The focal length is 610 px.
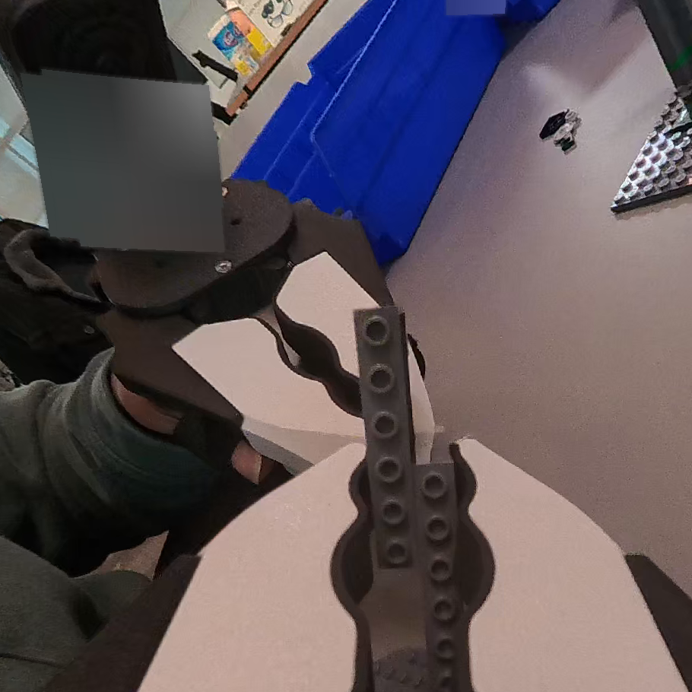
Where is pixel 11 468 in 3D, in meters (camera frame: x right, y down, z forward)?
(-0.221, 0.088, 0.427)

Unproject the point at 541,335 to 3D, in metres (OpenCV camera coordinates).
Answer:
(0.092, -0.001, 0.287)

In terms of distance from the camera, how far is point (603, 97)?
15.92 inches

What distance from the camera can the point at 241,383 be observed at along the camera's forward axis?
0.195 metres

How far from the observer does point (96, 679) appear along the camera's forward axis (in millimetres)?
71

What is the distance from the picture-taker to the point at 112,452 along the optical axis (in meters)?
0.395

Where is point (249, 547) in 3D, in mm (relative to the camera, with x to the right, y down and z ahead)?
(-15, 32, 93)

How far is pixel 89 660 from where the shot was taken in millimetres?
73

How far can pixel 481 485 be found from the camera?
107mm

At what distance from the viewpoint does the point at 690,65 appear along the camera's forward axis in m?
0.327

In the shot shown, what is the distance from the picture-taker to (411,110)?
51.0 cm

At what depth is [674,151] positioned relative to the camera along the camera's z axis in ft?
0.983
